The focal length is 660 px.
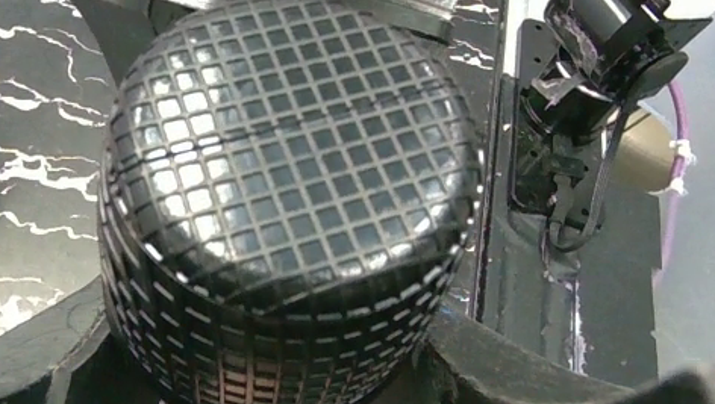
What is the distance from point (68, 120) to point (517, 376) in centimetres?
43.8

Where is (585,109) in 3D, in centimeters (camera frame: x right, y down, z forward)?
(16.5, -6.8, 50.0)

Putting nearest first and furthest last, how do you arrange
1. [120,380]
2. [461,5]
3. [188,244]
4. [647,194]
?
1. [188,244]
2. [120,380]
3. [647,194]
4. [461,5]

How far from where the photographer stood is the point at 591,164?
52.4cm

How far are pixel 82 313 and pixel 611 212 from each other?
0.48m

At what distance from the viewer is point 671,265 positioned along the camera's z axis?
50.5 centimetres

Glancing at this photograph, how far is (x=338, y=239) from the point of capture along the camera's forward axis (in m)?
0.07

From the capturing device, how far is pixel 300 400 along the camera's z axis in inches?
3.25

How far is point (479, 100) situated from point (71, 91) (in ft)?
1.05

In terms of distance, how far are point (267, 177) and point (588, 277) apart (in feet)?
1.48

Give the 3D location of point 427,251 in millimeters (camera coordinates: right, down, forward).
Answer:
(7, 5, 72)

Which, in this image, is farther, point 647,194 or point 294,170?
point 647,194

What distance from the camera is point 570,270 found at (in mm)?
481

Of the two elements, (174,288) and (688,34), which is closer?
(174,288)

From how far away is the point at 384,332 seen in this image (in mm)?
76

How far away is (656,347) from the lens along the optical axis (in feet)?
1.53

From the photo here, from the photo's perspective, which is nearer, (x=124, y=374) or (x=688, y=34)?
(x=124, y=374)

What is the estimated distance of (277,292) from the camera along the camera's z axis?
0.07 metres

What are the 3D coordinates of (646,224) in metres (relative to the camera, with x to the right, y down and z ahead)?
(0.212, 0.016, 0.517)

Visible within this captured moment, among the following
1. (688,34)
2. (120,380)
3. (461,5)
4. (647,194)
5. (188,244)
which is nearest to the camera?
(188,244)

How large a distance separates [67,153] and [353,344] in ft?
1.35

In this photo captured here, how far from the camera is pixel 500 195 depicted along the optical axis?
501mm

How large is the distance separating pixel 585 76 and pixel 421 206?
16.80 inches
